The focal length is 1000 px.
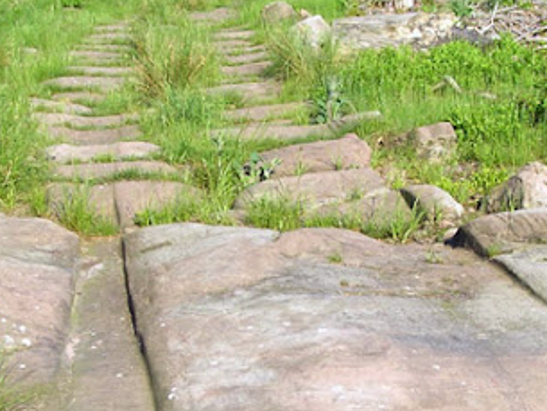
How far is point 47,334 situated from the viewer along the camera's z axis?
13.2 ft

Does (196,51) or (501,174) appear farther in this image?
(196,51)

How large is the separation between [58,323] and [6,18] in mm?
7192

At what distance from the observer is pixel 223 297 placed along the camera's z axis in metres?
4.11

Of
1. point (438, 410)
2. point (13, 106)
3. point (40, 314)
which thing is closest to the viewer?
point (438, 410)

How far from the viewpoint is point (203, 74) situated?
8.37 metres

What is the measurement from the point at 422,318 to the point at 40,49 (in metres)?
6.44

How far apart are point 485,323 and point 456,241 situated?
1204mm

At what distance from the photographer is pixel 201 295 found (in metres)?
4.14

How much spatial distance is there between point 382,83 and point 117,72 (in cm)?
246

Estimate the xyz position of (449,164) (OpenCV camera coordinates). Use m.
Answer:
(1.14, -0.27, 6.47)

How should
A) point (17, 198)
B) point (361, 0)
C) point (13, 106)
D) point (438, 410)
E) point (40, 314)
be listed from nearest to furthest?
point (438, 410), point (40, 314), point (17, 198), point (13, 106), point (361, 0)

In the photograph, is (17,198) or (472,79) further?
(472,79)

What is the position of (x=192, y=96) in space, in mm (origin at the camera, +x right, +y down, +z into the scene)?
(-583, -789, 7391)

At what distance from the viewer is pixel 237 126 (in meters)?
7.09

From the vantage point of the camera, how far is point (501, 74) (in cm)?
812

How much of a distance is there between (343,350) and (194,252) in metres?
1.28

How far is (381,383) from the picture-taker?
3.34m

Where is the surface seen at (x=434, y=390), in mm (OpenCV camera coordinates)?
(546, 625, 3330)

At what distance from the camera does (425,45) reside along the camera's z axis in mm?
9331

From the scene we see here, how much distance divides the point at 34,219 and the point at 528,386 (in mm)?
2824

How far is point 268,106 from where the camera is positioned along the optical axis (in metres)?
7.74

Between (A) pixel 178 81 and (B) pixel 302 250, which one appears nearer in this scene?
(B) pixel 302 250
